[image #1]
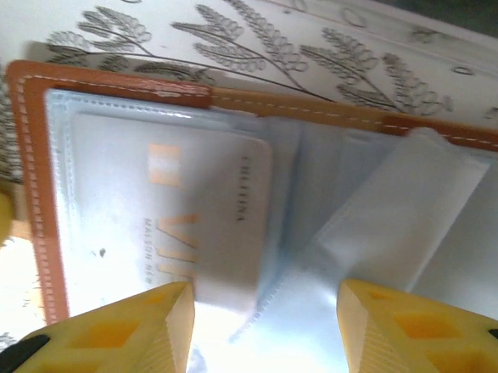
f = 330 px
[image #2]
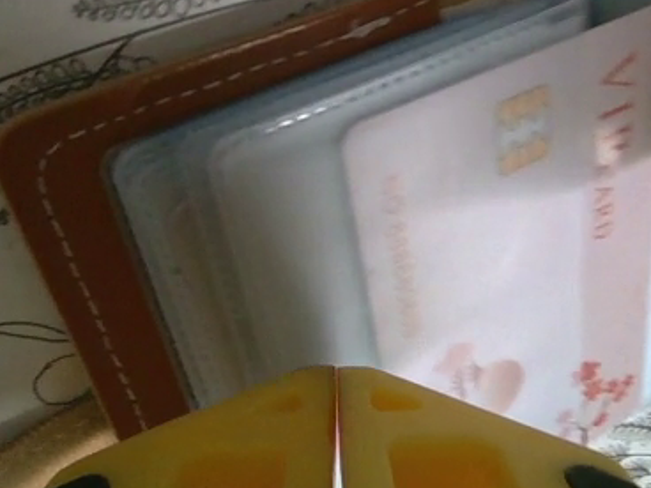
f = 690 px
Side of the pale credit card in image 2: right.
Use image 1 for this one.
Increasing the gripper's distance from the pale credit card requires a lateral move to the right.
